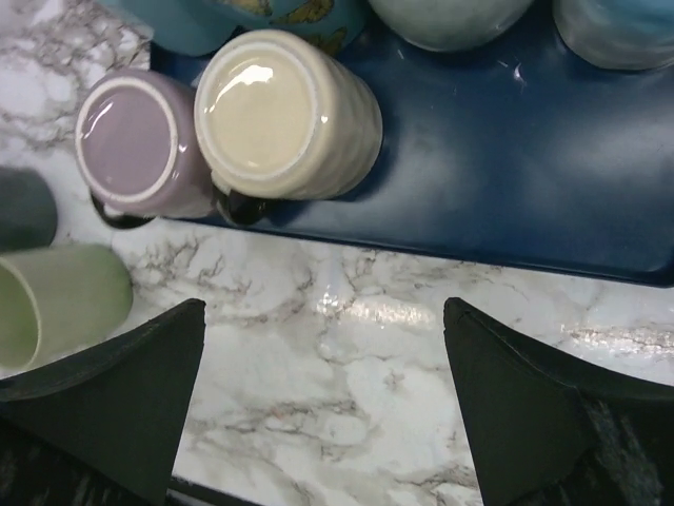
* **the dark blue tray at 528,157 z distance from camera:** 0.247 metres
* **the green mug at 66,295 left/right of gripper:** left
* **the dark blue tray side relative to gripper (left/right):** right
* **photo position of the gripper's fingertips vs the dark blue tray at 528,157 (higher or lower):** lower
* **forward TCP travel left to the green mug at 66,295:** 0.094 metres
